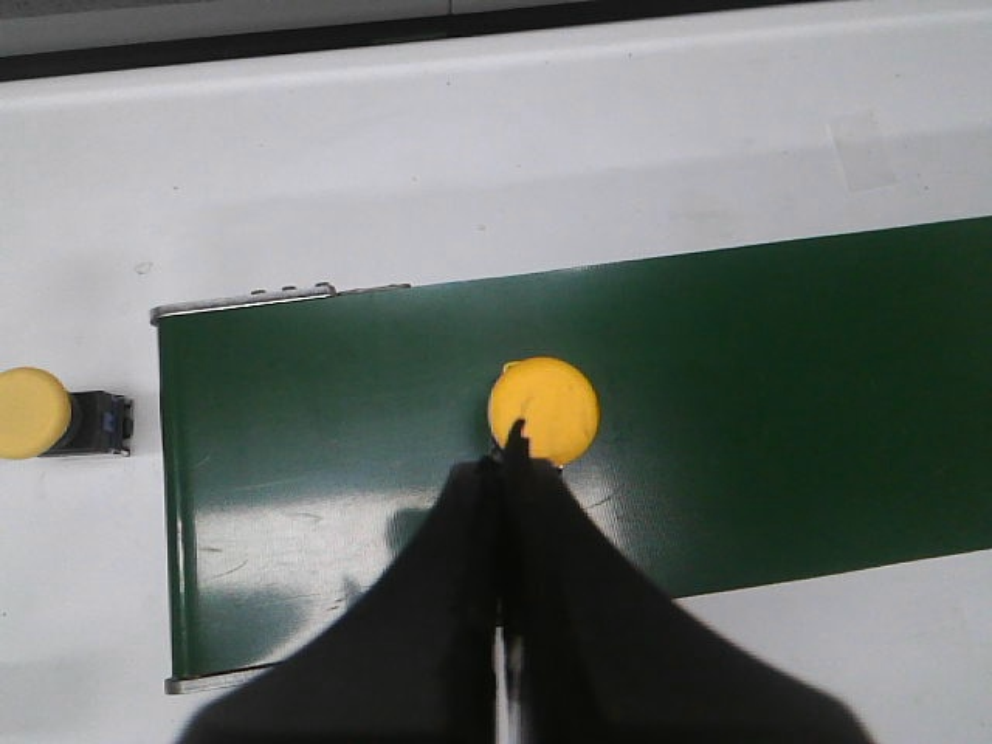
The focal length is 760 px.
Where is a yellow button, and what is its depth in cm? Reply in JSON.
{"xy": [543, 391], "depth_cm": 29.0}
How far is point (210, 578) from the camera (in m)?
0.309
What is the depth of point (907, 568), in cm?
39.4
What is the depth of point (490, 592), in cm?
9.5
